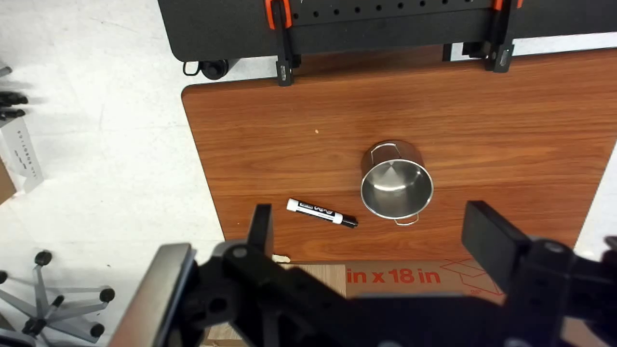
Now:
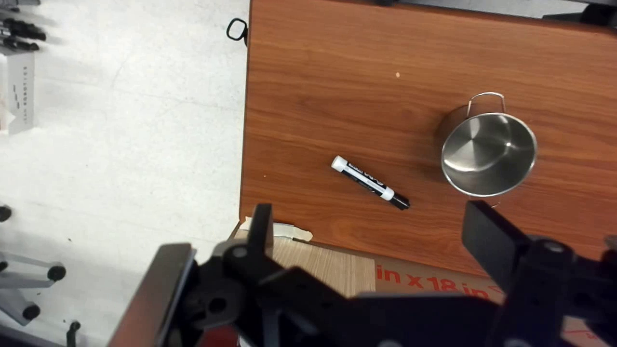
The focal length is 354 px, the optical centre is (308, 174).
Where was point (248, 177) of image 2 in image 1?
[226, 226]
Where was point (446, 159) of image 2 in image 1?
[375, 184]
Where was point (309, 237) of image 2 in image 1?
[288, 259]
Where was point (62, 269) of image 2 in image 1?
[111, 290]
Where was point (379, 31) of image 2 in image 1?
[290, 103]
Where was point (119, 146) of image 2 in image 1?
[124, 178]
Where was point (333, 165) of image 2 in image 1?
[288, 207]
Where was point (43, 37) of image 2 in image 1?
[25, 101]
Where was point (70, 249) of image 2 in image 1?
[112, 273]
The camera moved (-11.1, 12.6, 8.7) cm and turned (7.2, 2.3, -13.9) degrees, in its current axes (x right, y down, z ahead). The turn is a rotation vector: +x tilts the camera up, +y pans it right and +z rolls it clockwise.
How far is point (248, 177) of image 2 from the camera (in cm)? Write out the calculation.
In image 1: (226, 226)
Lens distortion: small
With the camera's turn undone = (226, 226) rotated by (-7.2, -2.3, 13.9) degrees = (193, 249)
Shift in y = 249 − 177 = 72 px
Pixels from centre = 249 − 174 = 75 px
Depth = (focal length × move down − pixels from centre × move ahead) / shift = (354 × 12.6 − 75 × 8.7) / 72 = (4460.4 − 652.5) / 72 = 3807.9 / 72 = 52.9 cm
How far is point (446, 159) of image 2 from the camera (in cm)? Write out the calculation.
In image 1: (375, 184)
Lens distortion: small
With the camera's turn undone = (375, 184) rotated by (-7.2, -2.3, 13.9) degrees = (352, 243)
Shift in x = 352 − 446 = -94 px
Pixels from centre = 352 − 308 = 44 px
Depth = (focal length × move right − pixels from centre × move ahead) / shift = (354 × (-11.1) − 44 × 8.7) / (-94) = (-3929.4 − 382.8) / (-94) = -4312.2 / (-94) = 45.9 cm
